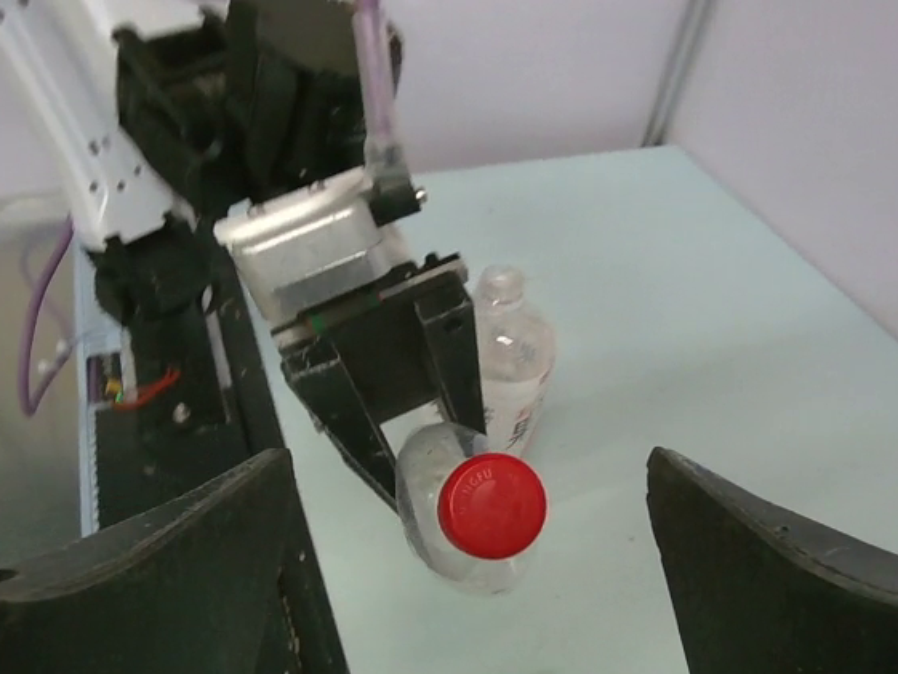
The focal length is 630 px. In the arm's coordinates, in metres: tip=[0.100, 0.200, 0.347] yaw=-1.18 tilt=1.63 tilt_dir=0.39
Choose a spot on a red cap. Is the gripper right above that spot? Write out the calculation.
Red cap: pixel (492, 505)
Spot straight below the gripper: (455, 533)
Offset right in the image ≈ 0.010 m
Offset up in the image ≈ 0.008 m
Image right, in the arm's axes = (cos(yaw), sin(yaw)) = (cos(-1.18), sin(-1.18)) = (0.381, -0.925)
Image up, in the arm's axes = (-sin(yaw), cos(yaw)) = (0.925, 0.381)
Move = offset right · image right + offset up · image up = 0.010 · (0.381, -0.925) + 0.008 · (0.925, 0.381) = (0.011, -0.006) m
Target = tip + move = (0.100, 0.200) + (0.011, -0.006) = (0.111, 0.194) m
Distance to move = √(0.011² + (-0.006)²) = 0.013 m
Lined up (within 0.02 m)? 0.013 < 0.02, so yes
